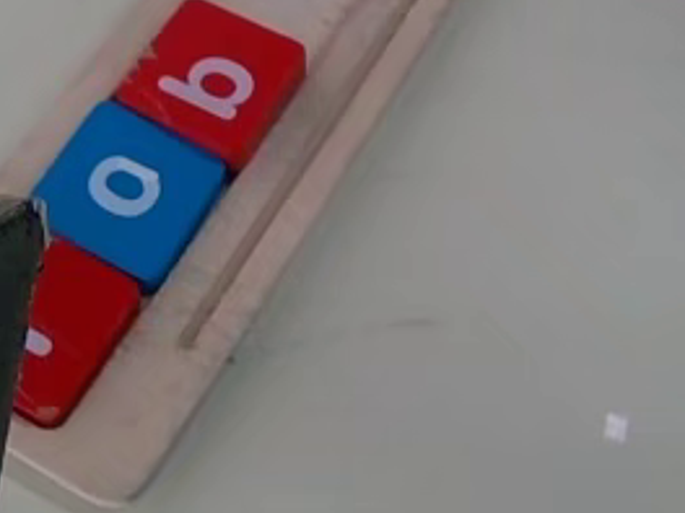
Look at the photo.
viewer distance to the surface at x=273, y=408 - 0.191 metres
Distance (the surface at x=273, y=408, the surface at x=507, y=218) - 0.062 metres
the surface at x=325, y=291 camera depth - 0.201 metres
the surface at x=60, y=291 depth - 0.187 metres
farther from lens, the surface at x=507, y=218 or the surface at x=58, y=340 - The surface at x=507, y=218
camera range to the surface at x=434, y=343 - 0.200 metres
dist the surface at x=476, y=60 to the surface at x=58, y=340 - 0.108 metres
